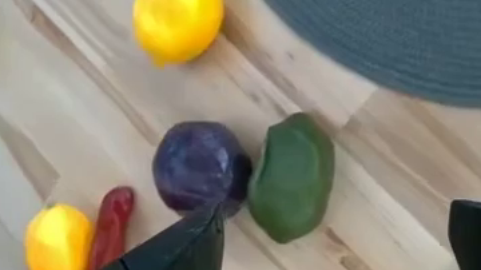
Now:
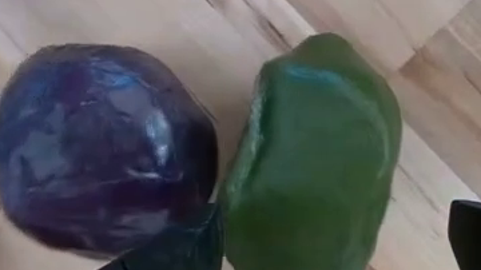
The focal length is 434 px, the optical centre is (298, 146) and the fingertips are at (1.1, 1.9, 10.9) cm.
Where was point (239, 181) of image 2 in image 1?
[255, 178]
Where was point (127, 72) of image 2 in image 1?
[211, 132]
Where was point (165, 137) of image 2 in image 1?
[225, 159]
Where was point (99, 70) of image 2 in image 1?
[199, 132]
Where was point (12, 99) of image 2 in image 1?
[162, 148]
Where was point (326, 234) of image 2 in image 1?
[294, 200]
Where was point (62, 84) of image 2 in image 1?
[183, 139]
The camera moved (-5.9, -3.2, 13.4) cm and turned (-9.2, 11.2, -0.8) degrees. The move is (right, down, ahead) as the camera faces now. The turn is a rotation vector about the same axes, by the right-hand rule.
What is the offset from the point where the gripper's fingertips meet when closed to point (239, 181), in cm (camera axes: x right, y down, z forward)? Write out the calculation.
In image 1: (255, 178)
Lens distortion: small
Without the rotation = (255, 178) rotated by (9.2, -11.2, 0.8) degrees = (166, 107)
Shift in y = 107 - 181 = -74 px
Pixels from centre = 107 - 146 = -39 px
Depth = (focal length × move down - pixels from centre × move ahead) / shift = (434 × (-3.2) - (-39) × 13.4) / (-74) = (-1388.8 - (-522.6)) / (-74) = -866.2 / (-74) = 11.7 cm
Right of the camera = (x - centre x) × depth / focal length = (239 - 298) × 11.7 / 434 = -1.6 cm
Down from the camera = (y - centre y) × depth / focal length = (181 - 146) × 11.7 / 434 = 0.9 cm
From the fingertips = (right, down, depth) - fingertips = (-1.6, 0.9, 11.7) - (1.1, 1.9, 10.9) = (-2.7, -1.0, 0.8) cm
If I closed now, would that point be between the fingertips? maybe
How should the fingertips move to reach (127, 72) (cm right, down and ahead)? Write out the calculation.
In image 1: (211, 132)
Lens distortion: small
Without the rotation = (211, 132) rotated by (9.2, -11.2, 0.8) degrees = (116, 56)
Shift in y = 56 - 72 = -16 px
Pixels from centre = 56 - 146 = -90 px
Depth = (focal length × move down - pixels from centre × move ahead) / shift = (434 × (-3.2) - (-90) × 13.4) / (-16) = (-1388.8 - (-1206)) / (-16) = -182.8 / (-16) = 11.4 cm
Right of the camera = (x - centre x) × depth / focal length = (127 - 298) × 11.4 / 434 = -4.5 cm
Down from the camera = (y - centre y) × depth / focal length = (72 - 146) × 11.4 / 434 = -1.9 cm
From the fingertips = (right, down, depth) - fingertips = (-4.5, -1.9, 11.4) - (1.1, 1.9, 10.9) = (-5.6, -3.8, 0.5) cm
If I closed now, would that point be between the fingertips? no
